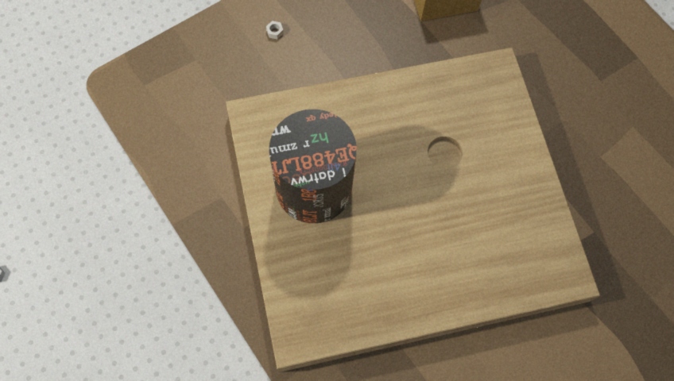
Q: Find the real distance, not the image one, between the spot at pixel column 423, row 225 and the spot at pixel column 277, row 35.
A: 15.7 cm
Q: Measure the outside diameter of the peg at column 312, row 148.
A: 4.3 cm
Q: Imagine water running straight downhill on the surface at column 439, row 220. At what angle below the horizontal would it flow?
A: 0 degrees
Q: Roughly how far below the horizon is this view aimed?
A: 70 degrees
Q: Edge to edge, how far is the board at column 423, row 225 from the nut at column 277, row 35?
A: 4.6 cm
